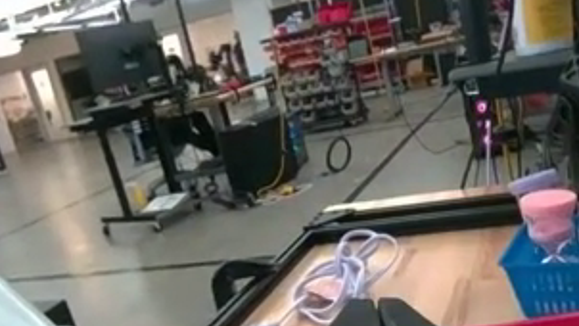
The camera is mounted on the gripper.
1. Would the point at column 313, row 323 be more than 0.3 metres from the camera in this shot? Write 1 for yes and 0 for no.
1
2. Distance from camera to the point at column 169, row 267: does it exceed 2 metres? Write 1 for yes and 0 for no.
1
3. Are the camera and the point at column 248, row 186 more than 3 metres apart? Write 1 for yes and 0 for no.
1
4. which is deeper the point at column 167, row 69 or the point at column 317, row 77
The point at column 317, row 77.
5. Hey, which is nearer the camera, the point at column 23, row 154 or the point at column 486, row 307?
The point at column 486, row 307.
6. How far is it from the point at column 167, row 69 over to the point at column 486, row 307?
4.06 metres.
